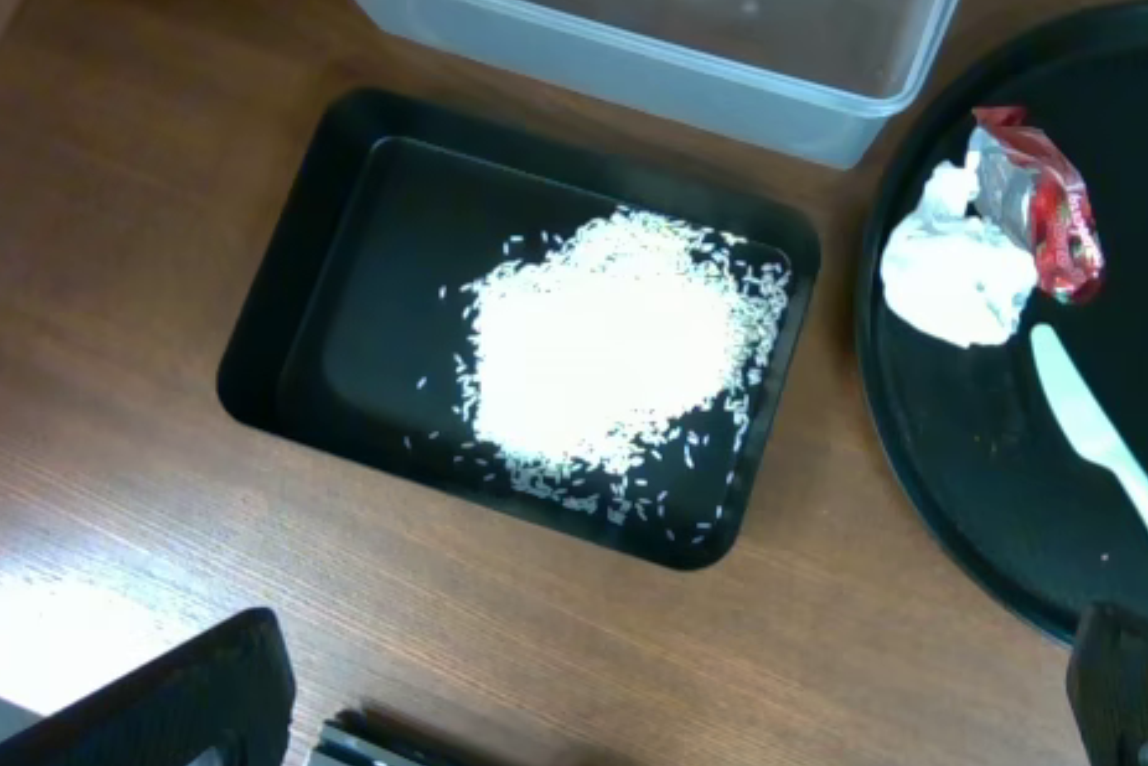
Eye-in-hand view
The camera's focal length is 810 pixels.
Prompt: The shallow black tray near (427,184) — real length, in centimetres?
Response: 27.3 cm

Prompt: Give me the width of the shallow black tray near (427,184), please. In centimetres, please.
Response: 19.4 cm

Prompt: Any idea how far the shallow black tray near (427,184) is from the red wrapper near (1035,202), in centimetres?
Response: 32.1 cm

Prompt: Camera distance of the shallow black tray near (427,184), in centimetres?
Response: 45.0 cm

